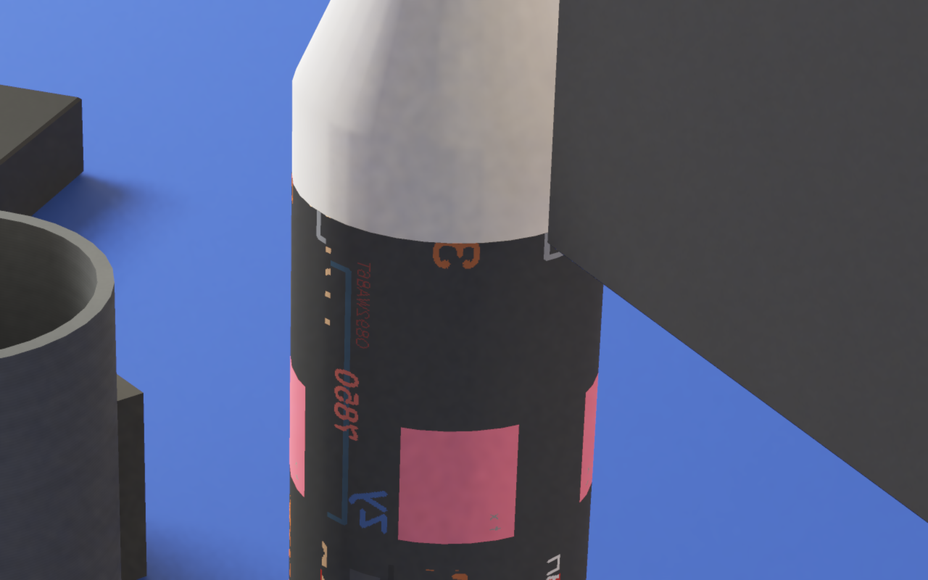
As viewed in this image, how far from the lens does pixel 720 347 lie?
46.4cm

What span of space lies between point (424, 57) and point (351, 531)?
0.10 metres

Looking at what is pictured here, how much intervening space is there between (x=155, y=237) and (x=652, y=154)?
0.33 metres

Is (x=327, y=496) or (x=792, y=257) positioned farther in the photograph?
(x=327, y=496)

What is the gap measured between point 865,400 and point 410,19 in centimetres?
12.3

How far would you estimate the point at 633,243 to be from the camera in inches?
18.93

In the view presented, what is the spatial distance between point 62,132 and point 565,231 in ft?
1.07

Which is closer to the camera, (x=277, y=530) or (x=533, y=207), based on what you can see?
(x=533, y=207)

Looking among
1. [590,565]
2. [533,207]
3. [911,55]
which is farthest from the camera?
[590,565]

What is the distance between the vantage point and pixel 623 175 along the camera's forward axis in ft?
1.57

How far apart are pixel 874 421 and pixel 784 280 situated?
0.091ft

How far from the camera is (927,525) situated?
65.5cm

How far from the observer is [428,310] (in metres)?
0.52

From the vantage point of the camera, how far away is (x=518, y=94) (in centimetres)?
51.2

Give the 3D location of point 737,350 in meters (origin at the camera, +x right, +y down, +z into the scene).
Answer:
(0.043, 0.010, 0.459)

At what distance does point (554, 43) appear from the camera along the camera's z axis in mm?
517

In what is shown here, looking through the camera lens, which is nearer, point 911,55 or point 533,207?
point 911,55

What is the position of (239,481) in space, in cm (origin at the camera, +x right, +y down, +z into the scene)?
(-5.1, 4.4, 66.3)

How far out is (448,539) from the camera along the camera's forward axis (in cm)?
54.5

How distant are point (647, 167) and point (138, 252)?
1.049 ft

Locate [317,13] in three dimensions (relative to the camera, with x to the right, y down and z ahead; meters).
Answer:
(-0.047, -0.089, 0.935)

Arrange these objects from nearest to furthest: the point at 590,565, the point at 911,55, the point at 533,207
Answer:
the point at 911,55, the point at 533,207, the point at 590,565

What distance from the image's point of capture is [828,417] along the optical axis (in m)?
0.44
